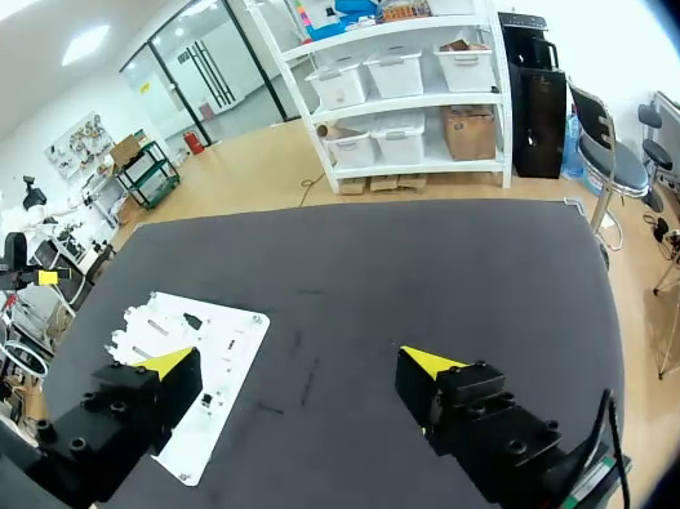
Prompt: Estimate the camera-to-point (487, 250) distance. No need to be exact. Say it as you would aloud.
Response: Thirty-two centimetres.

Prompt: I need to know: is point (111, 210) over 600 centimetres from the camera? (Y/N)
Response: N.

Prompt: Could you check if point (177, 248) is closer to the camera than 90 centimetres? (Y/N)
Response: Y.

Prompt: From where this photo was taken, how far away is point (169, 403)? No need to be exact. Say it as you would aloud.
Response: Seven centimetres.

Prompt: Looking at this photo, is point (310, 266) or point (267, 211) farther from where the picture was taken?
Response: Point (267, 211).

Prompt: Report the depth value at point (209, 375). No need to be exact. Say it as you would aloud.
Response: Thirty centimetres.

